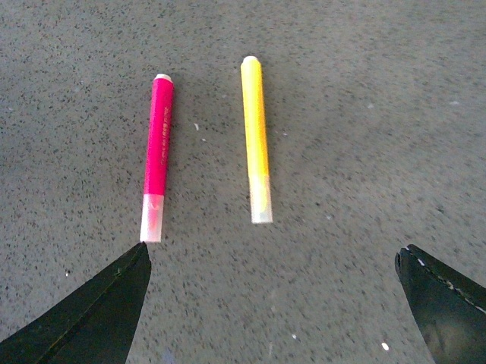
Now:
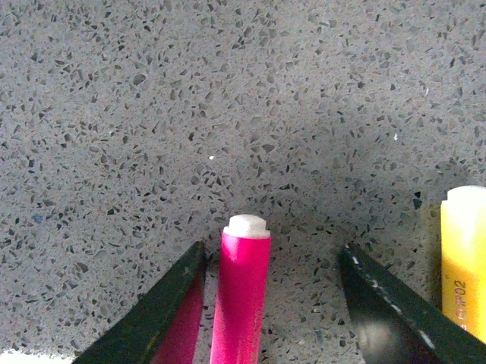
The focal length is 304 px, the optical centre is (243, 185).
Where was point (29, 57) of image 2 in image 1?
[72, 28]
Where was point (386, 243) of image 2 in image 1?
[222, 86]
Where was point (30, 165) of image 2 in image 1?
[72, 71]
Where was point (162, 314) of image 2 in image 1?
on the gripper
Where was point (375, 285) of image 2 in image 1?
on the gripper
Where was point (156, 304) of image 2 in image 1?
on the gripper
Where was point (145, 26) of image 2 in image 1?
[122, 12]
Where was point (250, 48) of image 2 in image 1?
[165, 17]
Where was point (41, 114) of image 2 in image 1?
[77, 50]
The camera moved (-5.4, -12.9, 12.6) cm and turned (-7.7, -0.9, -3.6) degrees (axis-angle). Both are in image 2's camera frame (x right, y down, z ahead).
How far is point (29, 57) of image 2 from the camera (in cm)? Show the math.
Match in image 1: (72, 28)
Lens distortion: small
Corrected for the turn = (72, 28) rotated by (7.7, 0.9, 3.6) degrees = (76, -38)
Shift in y = -38 − 57 = -95 px
Pixels from centre = -38 − 185 = -223 px
Depth = (focal length × move down − pixels from centre × move ahead) ÷ shift = (304 × (-12.9) − (-223) × 12.6) ÷ (-95) = (-3921.6 − (-2809.8)) ÷ (-95) = -1111.8 ÷ (-95) = 11.7 cm
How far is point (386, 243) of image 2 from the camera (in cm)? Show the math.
Match in image 1: (222, 86)
Lens distortion: small
Corrected for the turn = (222, 86) rotated by (7.7, 0.9, 3.6) degrees = (234, 38)
Shift in y = 38 − 243 = -205 px
Pixels from centre = 38 − 185 = -147 px
Depth = (focal length × move down − pixels from centre × move ahead) ÷ shift = (304 × (-12.9) − (-147) × 12.6) ÷ (-205) = (-3921.6 − (-1852.2)) ÷ (-205) = -2069.4 ÷ (-205) = 10.1 cm
